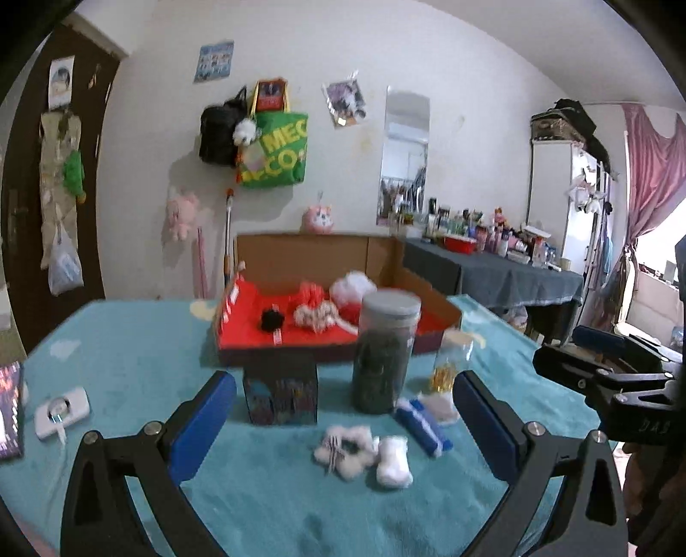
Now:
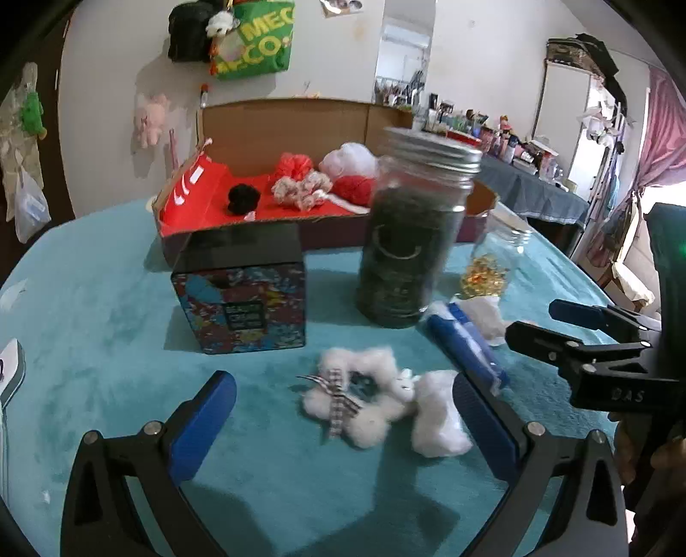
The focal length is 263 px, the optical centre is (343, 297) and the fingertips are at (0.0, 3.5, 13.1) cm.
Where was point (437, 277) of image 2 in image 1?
[400, 384]
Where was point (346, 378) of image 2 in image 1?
[339, 441]
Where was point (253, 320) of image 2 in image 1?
[286, 407]
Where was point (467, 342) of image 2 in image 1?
[421, 423]
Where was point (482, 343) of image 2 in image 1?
[433, 423]
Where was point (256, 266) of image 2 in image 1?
[291, 378]
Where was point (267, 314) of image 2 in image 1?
[295, 404]
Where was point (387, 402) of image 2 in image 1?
[363, 455]
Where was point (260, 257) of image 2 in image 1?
[293, 375]
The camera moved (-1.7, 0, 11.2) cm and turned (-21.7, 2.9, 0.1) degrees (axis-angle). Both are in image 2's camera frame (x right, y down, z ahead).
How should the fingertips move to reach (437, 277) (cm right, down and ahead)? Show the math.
Same point in image 1: (400, 384)
Lens distortion: small
Without the rotation = (400, 384) rotated by (21.7, -2.9, -0.1) degrees = (384, 281)
Disparity in x = 384 - 437 = -53 px
Pixels from centre = 384 - 343 = 41 px
Depth = (focal length * move right - pixels from centre * move ahead) / disparity = (263 * (-1.7) - 41 * 11.2) / (-53) = (-447.1 - 459.2) / (-53) = -906.3 / (-53) = 17.1 cm
Right of the camera: about 6.4 cm
Down from the camera: about -1.3 cm
From the fingertips = (right, down, depth) - fingertips = (6.4, -1.3, 17.1) - (0.0, 3.5, 13.1) = (6.4, -4.8, 4.0) cm
Between the fingers? no
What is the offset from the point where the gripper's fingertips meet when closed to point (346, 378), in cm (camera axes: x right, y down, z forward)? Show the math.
Same point in image 1: (339, 441)
Lens distortion: too large to triangulate
Estimated depth: about 13.7 cm
Right of the camera = (x - centre x) * depth / focal length = (346 - 343) * 13.7 / 263 = 0.2 cm
Down from the camera = (y - centre y) * depth / focal length = (378 - 297) * 13.7 / 263 = 4.2 cm
From the fingertips = (right, down, depth) - fingertips = (0.2, 4.2, 13.7) - (0.0, 3.5, 13.1) = (0.2, 0.7, 0.6) cm
Between the fingers? yes
